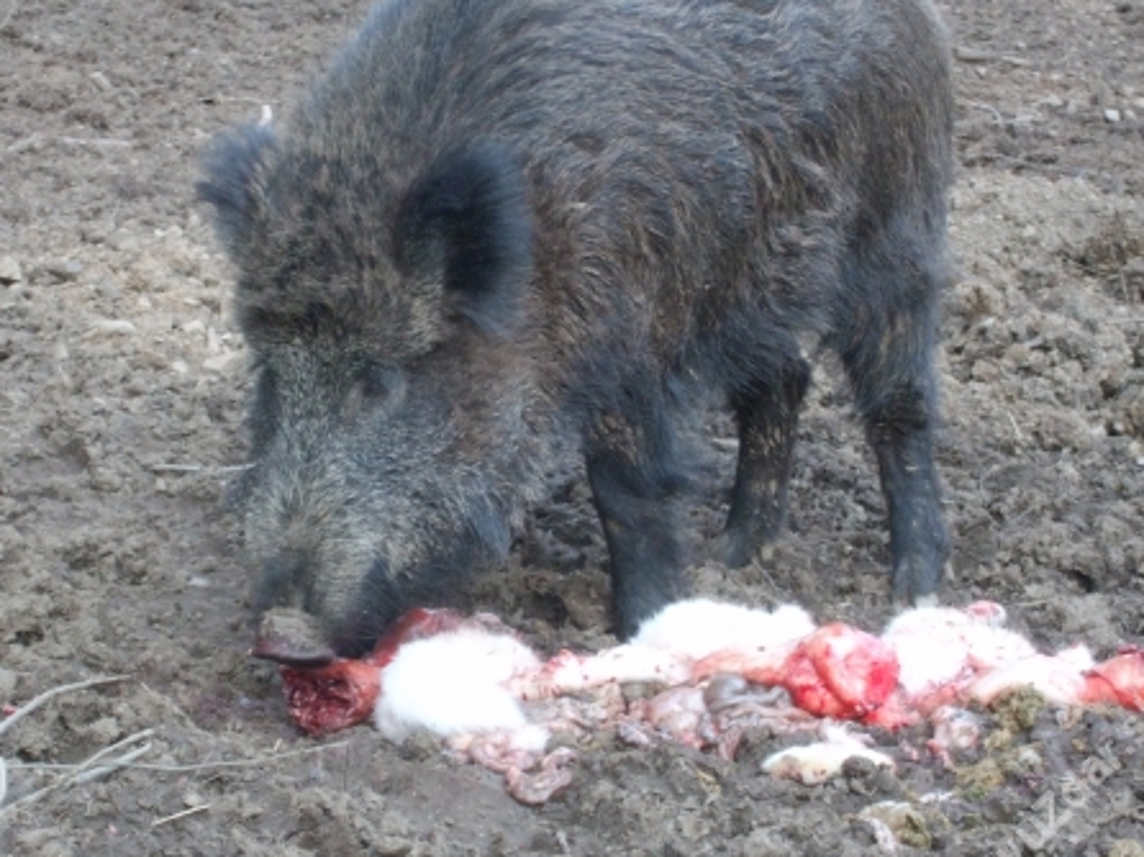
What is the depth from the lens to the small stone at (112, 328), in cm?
605.3
